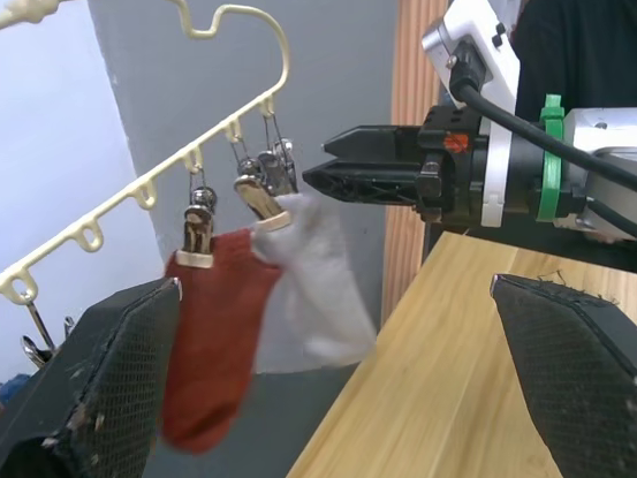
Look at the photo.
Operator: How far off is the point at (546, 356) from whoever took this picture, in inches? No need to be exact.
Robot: 3 inches.
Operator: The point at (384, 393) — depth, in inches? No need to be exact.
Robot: 16 inches.
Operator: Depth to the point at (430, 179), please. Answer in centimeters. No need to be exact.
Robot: 23 centimeters.
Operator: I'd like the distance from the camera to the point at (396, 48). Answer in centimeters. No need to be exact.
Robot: 43 centimeters.
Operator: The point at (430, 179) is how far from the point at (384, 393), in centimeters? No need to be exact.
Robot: 24 centimeters.
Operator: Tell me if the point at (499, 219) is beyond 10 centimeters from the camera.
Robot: Yes.
